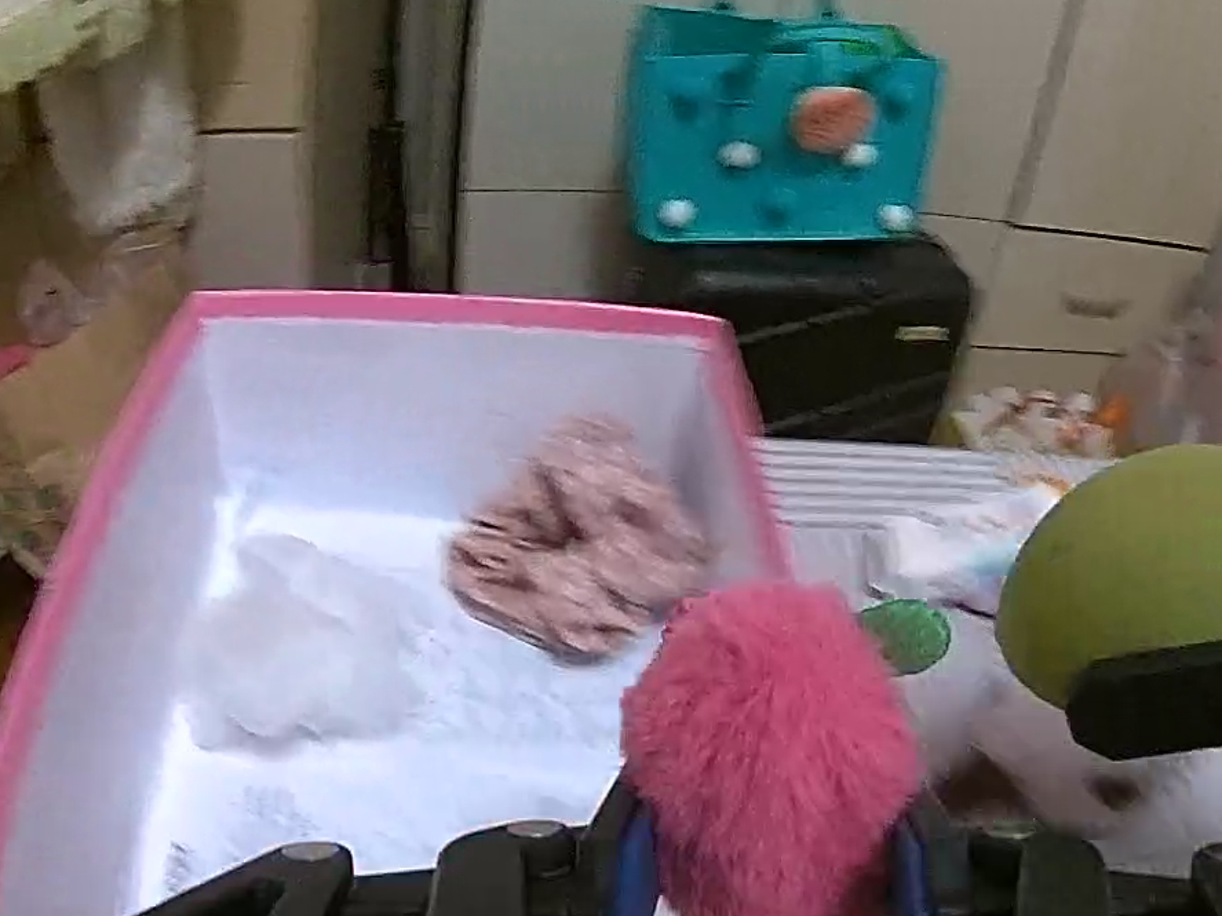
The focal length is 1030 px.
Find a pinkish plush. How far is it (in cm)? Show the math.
Position in the image: (769, 748)
Edge pixels: (651, 807), (920, 761)
Apparent size = sqrt((920 - 651)^2 + (807 - 761)^2) = 273 px
Physical size: about 3.5 cm
Distance from the camera = focal length * physical size / apparent size = 1030 * 3.5 / 273 = 13.2 cm
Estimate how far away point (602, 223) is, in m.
1.112
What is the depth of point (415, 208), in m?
1.282
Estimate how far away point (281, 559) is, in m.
0.333
